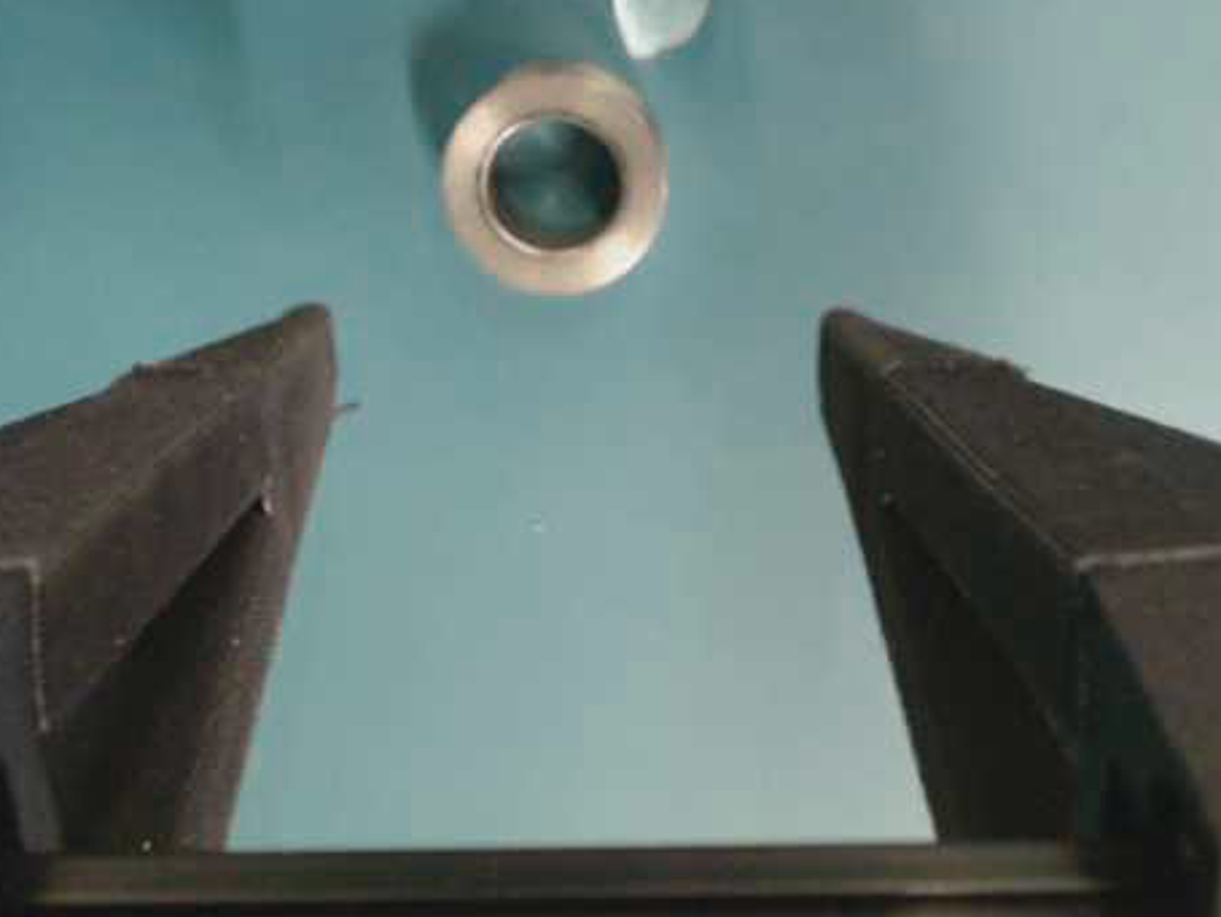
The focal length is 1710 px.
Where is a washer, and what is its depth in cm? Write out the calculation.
Position in the image: (555, 178)
Edges: (554, 65), (554, 294)
Size in pixels = 294 - 65 = 229 px
True size ≈ 2.5 cm
Distance from the camera = focal length * true size / size in pixels = 1710 * 2.5 / 229 = 18.7 cm
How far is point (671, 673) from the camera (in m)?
0.21
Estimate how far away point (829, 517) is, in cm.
20.2
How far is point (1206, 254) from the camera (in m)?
0.19
